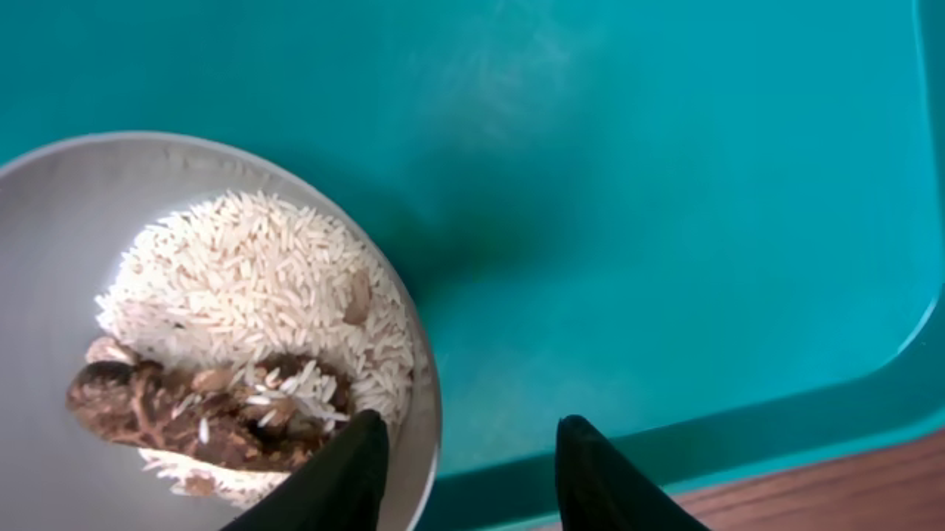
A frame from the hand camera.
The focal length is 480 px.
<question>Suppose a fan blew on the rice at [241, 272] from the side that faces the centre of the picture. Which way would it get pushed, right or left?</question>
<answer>left</answer>
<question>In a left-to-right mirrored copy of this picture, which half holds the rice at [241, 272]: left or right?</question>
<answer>right</answer>
